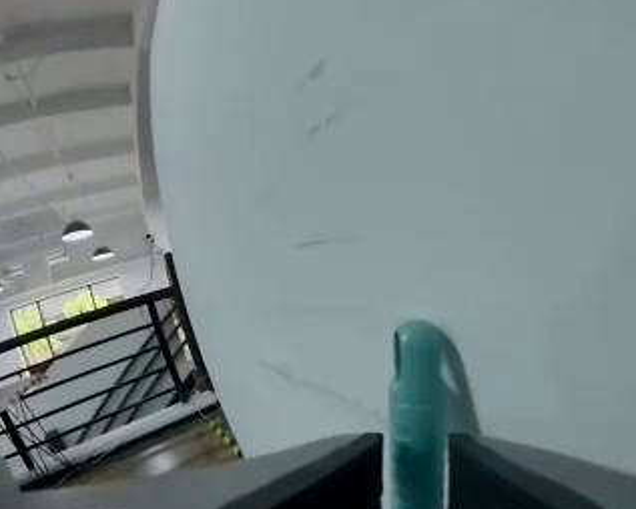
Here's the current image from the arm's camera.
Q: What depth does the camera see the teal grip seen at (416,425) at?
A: 106 millimetres.
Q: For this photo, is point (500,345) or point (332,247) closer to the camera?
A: Point (500,345).
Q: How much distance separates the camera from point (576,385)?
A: 65 millimetres.
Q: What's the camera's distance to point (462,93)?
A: 86 millimetres.
